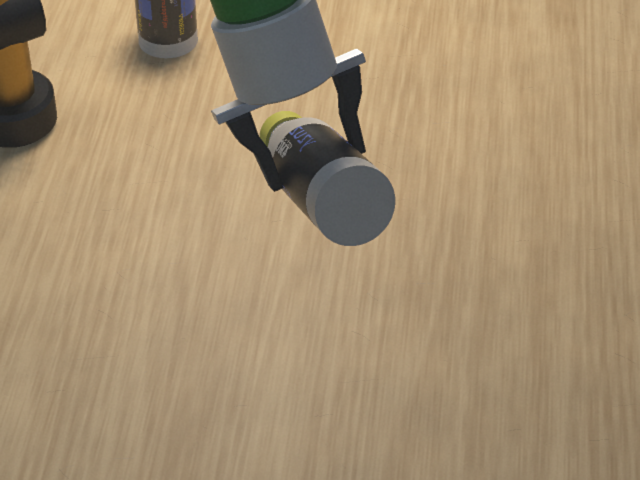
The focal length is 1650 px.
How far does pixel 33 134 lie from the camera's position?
1397mm

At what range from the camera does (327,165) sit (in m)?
0.865

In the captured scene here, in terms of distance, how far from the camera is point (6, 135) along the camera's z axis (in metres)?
1.388

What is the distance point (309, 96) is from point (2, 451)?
453 millimetres

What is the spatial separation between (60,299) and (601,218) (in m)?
0.438

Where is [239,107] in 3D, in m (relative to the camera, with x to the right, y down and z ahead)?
(-0.043, -0.071, 0.888)

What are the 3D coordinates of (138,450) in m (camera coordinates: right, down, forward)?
(-0.128, 0.148, 1.165)

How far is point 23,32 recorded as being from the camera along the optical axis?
1.339m

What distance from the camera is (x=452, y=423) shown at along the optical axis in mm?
1183

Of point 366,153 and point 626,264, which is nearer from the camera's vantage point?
point 626,264

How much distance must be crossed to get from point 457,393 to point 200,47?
18.34 inches

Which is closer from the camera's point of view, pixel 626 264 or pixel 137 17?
pixel 626 264

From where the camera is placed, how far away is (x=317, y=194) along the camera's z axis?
0.855m

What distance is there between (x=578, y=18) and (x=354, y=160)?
0.727 m

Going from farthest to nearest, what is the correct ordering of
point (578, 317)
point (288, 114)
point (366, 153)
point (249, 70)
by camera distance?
point (366, 153)
point (578, 317)
point (288, 114)
point (249, 70)

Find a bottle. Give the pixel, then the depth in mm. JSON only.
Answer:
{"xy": [329, 179], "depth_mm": 854}

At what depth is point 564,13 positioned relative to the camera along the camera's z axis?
1543 millimetres

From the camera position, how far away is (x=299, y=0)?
867 millimetres
